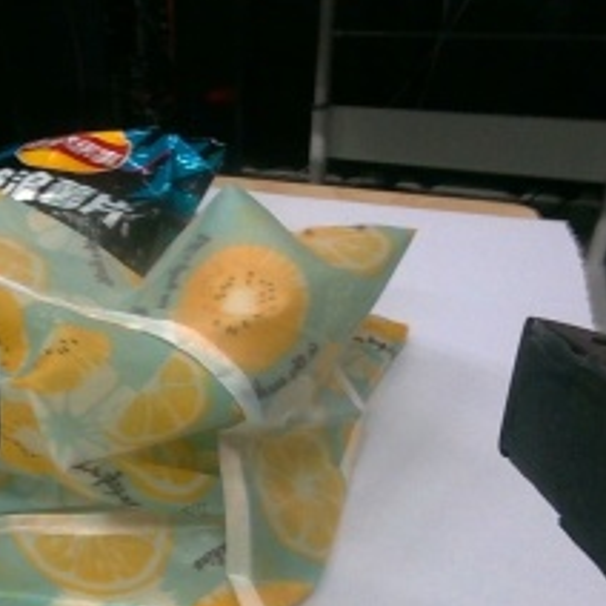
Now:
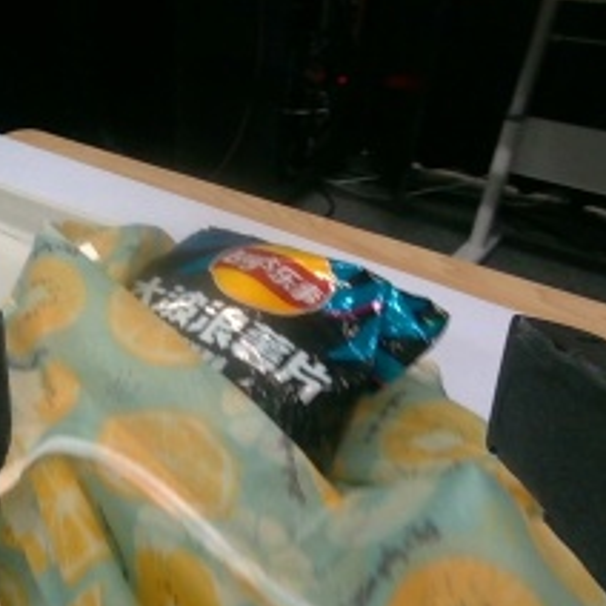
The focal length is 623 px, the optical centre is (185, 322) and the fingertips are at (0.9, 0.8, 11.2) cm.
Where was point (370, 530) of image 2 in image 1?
[159, 265]
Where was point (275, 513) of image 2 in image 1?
[87, 292]
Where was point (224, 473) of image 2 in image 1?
[37, 270]
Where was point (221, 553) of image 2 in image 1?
[23, 291]
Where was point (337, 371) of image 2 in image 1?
[137, 204]
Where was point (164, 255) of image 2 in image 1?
out of view
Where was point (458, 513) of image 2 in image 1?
[221, 220]
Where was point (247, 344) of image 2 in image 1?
[52, 193]
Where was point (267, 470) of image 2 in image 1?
[76, 265]
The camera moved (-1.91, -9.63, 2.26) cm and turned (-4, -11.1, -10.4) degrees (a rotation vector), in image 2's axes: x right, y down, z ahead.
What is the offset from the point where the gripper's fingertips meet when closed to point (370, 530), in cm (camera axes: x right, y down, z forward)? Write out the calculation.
In image 1: (159, 265)
Lens distortion: small
Corrected for the turn = (159, 265) rotated by (4, 11.1, 10.4) degrees = (295, 227)
Disparity in y = 227 - 530 = -303 px
Pixels from centre = 227 - 322 = -95 px
Depth = (focal length * move down - pixels from centre * move ahead) / disparity = (623 * (-9.63) - (-95) * 2.26) / (-303) = (-5999.49 - (-214.7)) / (-303) = -5784.79 / (-303) = 19.1 cm
Right of the camera = (x - centre x) * depth / focal length = (370 - 185) * 19.1 / 623 = 5.7 cm
Down from the camera = (y - centre y) * depth / focal length = (530 - 322) * 19.1 / 623 = 6.4 cm
From the fingertips = (right, down, depth) - fingertips = (5.7, 6.4, 19.1) - (0.9, 0.8, 11.2) = (4.8, 5.6, 7.9) cm
Between the fingers? no
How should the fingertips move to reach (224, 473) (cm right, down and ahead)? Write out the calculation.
In image 1: (37, 270)
Lens distortion: small
Corrected for the turn = (37, 270) rotated by (4, 11.1, 10.4) degrees = (174, 213)
Disparity in y = 213 - 473 = -260 px
Pixels from centre = 213 - 322 = -109 px
Depth = (focal length * move down - pixels from centre * move ahead) / disparity = (623 * (-9.63) - (-109) * 2.26) / (-260) = (-5999.49 - (-246.34)) / (-260) = -5753.15 / (-260) = 22.1 cm
Right of the camera = (x - centre x) * depth / focal length = (224 - 185) * 22.1 / 623 = 1.4 cm
Down from the camera = (y - centre y) * depth / focal length = (473 - 322) * 22.1 / 623 = 5.4 cm
From the fingertips = (right, down, depth) - fingertips = (1.4, 5.4, 22.1) - (0.9, 0.8, 11.2) = (0.5, 4.6, 10.9) cm
Between the fingers? no
